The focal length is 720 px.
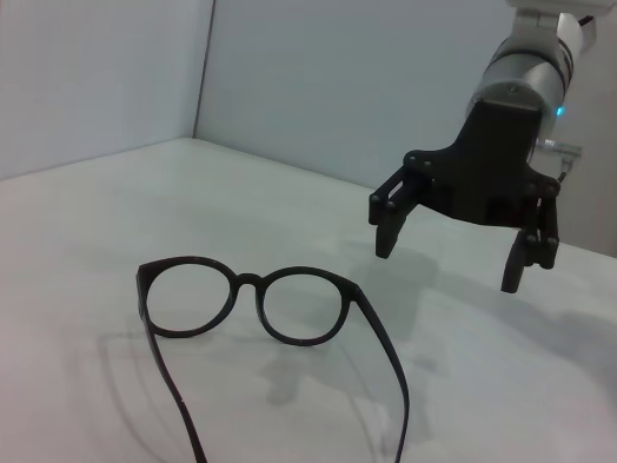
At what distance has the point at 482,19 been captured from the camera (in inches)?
32.23

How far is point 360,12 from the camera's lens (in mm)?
860

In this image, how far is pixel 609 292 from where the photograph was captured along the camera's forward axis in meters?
0.718

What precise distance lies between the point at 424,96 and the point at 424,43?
0.062m

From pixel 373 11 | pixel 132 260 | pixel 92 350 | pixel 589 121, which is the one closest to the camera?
pixel 92 350

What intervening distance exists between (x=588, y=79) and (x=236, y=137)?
0.968 m

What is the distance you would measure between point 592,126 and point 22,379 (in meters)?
1.511

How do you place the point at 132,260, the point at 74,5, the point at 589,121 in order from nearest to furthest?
the point at 132,260
the point at 74,5
the point at 589,121

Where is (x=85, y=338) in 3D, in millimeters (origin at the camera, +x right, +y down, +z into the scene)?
(-133, 64, 429)

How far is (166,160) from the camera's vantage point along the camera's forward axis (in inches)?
32.63

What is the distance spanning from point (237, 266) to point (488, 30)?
438 mm

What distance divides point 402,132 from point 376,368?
1.522 ft

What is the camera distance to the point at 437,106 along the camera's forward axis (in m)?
0.860

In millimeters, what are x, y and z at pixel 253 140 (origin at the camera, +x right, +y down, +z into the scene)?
(-73, -120, 946)

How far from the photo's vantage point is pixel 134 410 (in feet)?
1.228

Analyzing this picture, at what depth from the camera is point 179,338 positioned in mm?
455

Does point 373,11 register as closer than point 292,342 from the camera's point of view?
No

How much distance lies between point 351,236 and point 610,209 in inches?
47.54

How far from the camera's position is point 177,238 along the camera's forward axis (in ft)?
2.000

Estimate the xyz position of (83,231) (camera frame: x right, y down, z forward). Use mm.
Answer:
(-182, 0, 578)

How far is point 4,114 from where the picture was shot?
0.615 m

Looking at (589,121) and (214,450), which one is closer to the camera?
(214,450)

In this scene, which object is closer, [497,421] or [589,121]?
[497,421]
